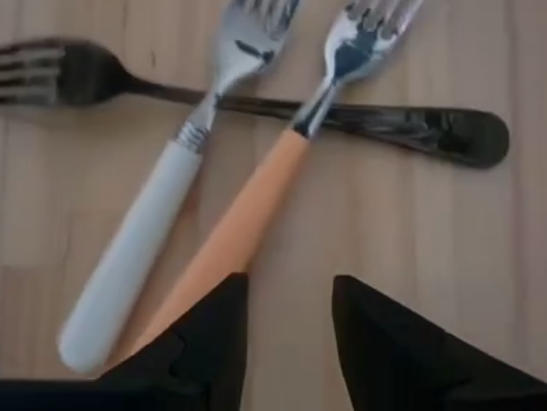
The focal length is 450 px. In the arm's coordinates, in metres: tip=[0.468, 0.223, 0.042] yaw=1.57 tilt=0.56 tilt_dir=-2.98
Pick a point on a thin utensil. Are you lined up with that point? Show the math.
Thin utensil: at (47, 72)
Where the gripper would land: (302, 303)
Error right in the picture ≈ -0.089 m
Error up in the picture ≈ 0.082 m
Picture right, in the arm's axes = (cos(yaw), sin(yaw)) = (cos(1.57), sin(1.57)) = (0.001, 1.000)
Picture up, in the arm's axes = (-sin(yaw), cos(yaw)) = (-1.000, 0.001)
Move = error right × picture right + error up × picture up = -0.089 × (0.001, 1.000) + 0.082 × (-1.000, 0.001) = (-0.082, -0.089) m
Goal = tip + move = (0.468, 0.223) + (-0.082, -0.089) = (0.386, 0.134) m
Length of the move = √((-0.082)² + (-0.089)²) = 0.121 m
Lined up (within 0.02 m)? 0.121 ≥ 0.02, so no
